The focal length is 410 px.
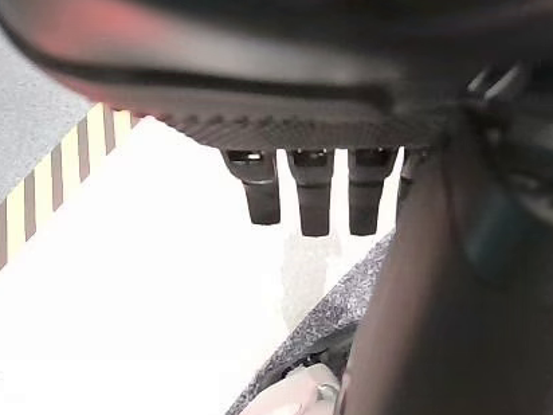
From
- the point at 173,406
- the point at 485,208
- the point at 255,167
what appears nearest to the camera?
the point at 485,208

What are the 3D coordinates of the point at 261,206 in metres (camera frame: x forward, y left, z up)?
(0.167, 0.006, 0.000)

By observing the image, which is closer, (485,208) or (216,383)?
(485,208)

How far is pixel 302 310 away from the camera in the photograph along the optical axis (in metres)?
0.62

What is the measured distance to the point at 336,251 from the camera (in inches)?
25.36

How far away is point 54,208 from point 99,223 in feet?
0.26

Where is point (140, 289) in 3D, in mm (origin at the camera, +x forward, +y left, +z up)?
(664, 207, -131)

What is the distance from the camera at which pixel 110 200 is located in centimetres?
71.8

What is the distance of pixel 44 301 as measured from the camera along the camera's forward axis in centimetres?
67.6

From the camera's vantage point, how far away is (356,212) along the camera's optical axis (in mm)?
178

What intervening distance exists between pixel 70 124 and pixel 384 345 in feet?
2.64

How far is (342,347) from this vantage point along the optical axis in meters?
0.56

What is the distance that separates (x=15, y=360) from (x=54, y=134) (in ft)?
1.19

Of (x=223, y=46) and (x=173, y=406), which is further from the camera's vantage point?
(x=173, y=406)

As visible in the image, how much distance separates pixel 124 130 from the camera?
0.75 metres

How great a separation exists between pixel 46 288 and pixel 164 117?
70.6cm

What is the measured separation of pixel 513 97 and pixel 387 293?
0.106 ft

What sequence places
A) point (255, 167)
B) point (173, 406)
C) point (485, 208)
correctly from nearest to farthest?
point (485, 208) → point (255, 167) → point (173, 406)

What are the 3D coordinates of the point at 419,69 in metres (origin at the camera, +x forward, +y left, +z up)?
(0.052, -0.018, 0.018)

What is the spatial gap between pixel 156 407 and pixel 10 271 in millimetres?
314

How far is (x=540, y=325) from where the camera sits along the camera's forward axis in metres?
0.04

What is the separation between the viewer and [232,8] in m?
0.05
